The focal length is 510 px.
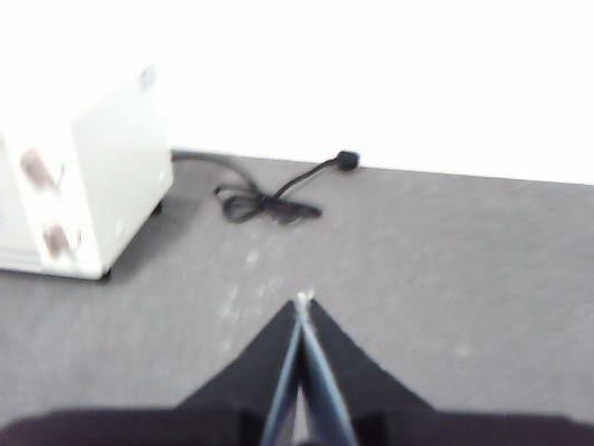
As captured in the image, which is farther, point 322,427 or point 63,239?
point 63,239

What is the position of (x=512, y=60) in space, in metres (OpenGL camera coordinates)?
(0.295, 0.223, -0.691)

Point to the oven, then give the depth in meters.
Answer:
(53, 187), 0.456 meters

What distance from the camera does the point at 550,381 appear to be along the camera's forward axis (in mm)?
457

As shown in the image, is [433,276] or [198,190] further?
[198,190]

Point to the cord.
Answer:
(275, 198)

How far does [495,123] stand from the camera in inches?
29.14

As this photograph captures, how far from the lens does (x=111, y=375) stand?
44.5 centimetres

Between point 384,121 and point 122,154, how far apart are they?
400mm

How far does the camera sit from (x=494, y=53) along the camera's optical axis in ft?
2.262

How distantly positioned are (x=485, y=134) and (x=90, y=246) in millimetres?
565

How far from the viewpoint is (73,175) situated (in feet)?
1.473

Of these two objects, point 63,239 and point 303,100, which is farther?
point 303,100

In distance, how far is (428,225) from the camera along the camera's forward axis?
66.1 cm

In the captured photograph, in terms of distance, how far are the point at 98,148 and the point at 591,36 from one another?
2.061 feet

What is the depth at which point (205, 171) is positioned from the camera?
757 millimetres

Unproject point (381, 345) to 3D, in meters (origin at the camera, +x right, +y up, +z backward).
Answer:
(0.081, -0.116, -0.485)

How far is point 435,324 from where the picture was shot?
20.12 inches

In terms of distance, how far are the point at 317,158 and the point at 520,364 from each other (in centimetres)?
44.4
